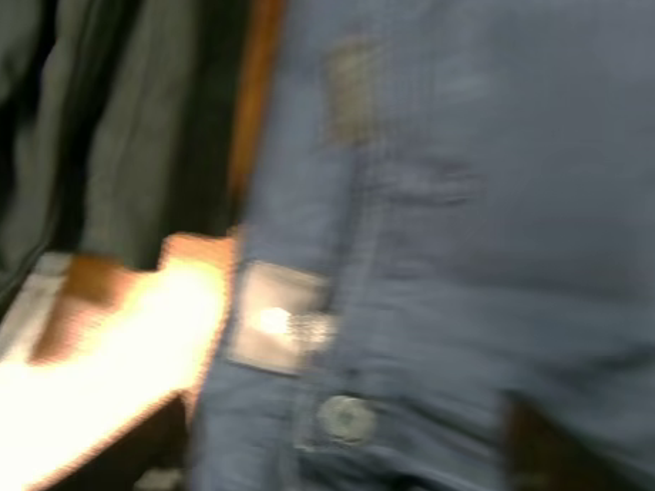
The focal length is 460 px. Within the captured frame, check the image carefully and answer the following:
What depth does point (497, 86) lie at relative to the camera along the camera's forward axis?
176mm

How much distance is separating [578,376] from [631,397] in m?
0.025

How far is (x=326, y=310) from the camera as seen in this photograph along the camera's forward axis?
0.619 ft

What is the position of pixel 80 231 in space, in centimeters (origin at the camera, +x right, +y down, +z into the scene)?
(-7.8, -0.4, 15.0)

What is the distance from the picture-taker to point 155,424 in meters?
0.077

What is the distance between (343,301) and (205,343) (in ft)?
0.195

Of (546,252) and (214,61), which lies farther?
(546,252)

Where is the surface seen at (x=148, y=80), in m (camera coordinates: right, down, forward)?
(-0.052, -0.048, 0.137)

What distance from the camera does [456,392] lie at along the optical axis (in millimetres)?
190

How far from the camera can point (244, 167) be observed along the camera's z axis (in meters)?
0.184

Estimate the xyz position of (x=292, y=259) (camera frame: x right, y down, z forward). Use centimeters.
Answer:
(-1.4, 0.6, 18.7)

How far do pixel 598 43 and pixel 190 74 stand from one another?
152mm

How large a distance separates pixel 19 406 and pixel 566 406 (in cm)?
23.0

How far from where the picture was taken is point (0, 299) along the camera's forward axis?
142mm

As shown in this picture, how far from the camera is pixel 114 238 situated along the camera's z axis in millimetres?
144

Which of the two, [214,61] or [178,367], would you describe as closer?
[214,61]

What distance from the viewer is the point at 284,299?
0.189 m

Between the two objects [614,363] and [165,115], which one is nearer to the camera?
[165,115]

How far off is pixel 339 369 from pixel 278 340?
28 millimetres

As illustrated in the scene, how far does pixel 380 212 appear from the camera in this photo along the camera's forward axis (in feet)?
0.603

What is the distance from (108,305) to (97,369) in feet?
0.092
